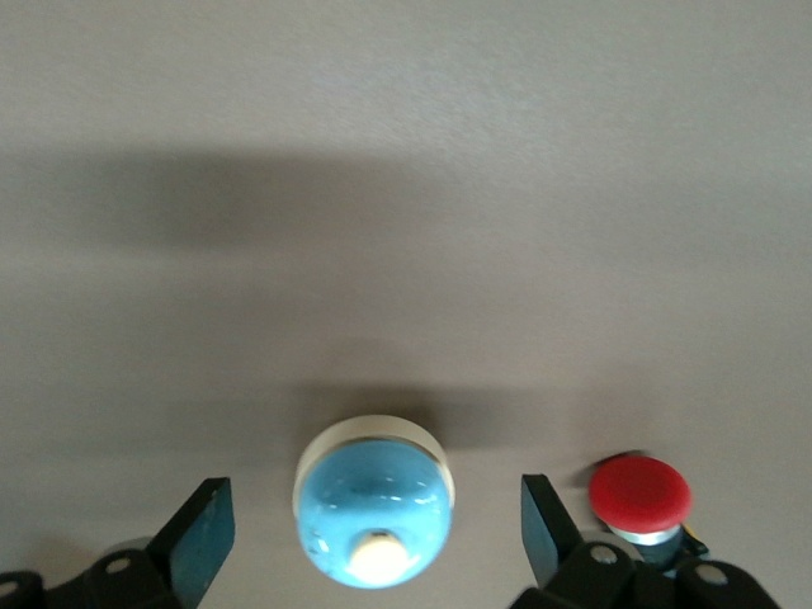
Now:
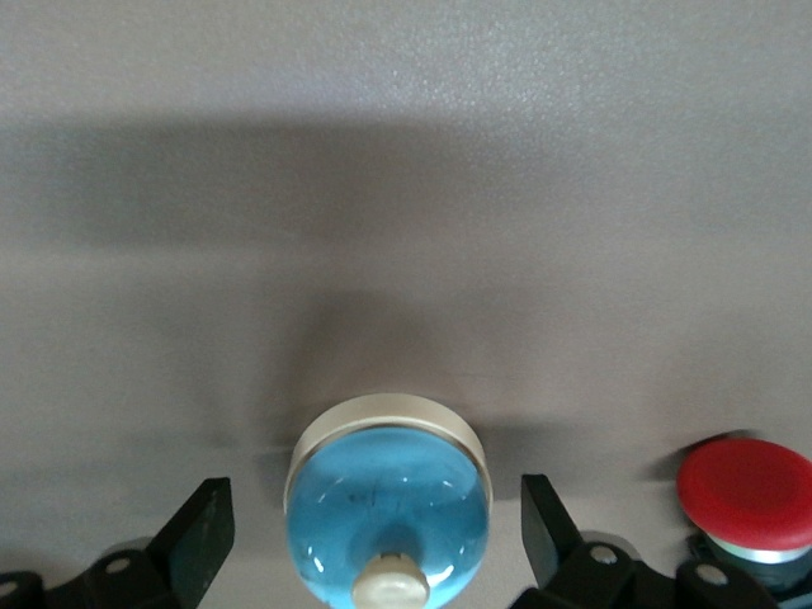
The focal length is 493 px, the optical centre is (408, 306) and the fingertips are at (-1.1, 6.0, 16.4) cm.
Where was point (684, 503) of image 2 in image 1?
[594, 503]
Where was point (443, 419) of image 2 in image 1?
[418, 435]
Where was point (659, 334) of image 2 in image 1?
[576, 377]
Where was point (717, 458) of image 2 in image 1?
[618, 470]
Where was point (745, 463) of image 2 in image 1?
[637, 474]
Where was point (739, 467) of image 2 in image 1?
[632, 477]
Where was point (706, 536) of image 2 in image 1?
[609, 528]
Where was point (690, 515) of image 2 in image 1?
[597, 512]
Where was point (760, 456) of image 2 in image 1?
[648, 469]
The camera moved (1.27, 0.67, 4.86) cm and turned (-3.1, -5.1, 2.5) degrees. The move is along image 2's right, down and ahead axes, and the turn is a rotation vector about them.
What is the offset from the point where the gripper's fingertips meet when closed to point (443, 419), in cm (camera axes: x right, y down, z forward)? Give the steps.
In image 1: (418, 435)
Lens distortion: small
Without the rotation = (418, 435) rotated by (3.1, 5.1, -2.5) degrees = (467, 406)
Shift in x = 467 - 443 = 24 px
Pixels from centre = 467 - 408 = 59 px
Depth = (focal length * move right - pixels from centre * move ahead) / shift = (493 * 1.27 - 59 * 4.86) / 24 = (626.11 - 286.74) / 24 = 339.37 / 24 = 14.1 cm
Right of the camera = (x - centre x) * depth / focal length = (443 - 408) * 14.1 / 493 = 1.0 cm
Down from the camera = (y - centre y) * depth / focal length = (419 - 306) * 14.1 / 493 = 3.2 cm
From the fingertips = (right, down, depth) - fingertips = (1.0, 3.2, 14.1) - (-1.1, 6.0, 16.4) = (2.1, -2.8, -2.3) cm
If I closed now, would that point be between the fingertips? no
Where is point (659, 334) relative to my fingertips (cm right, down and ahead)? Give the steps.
In image 1: (576, 377)
Lens distortion: small
Without the rotation = (576, 377) rotated by (3.1, 5.1, -2.5) degrees = (628, 343)
Shift in x = 628 - 659 = -31 px
Pixels from centre = 628 - 408 = 220 px
Depth = (focal length * move right - pixels from centre * move ahead) / shift = (493 * 1.27 - 220 * 4.86) / (-31) = (626.11 - 1069.2) / (-31) = -443.09 / (-31) = 14.3 cm
Right of the camera = (x - centre x) * depth / focal length = (659 - 408) * 14.3 / 493 = 7.3 cm
Down from the camera = (y - centre y) * depth / focal length = (334 - 306) * 14.3 / 493 = 0.8 cm
From the fingertips = (right, down, depth) - fingertips = (7.3, 0.8, 14.3) - (-1.1, 6.0, 16.4) = (8.4, -5.2, -2.1) cm
If I closed now, would that point be between the fingertips? no
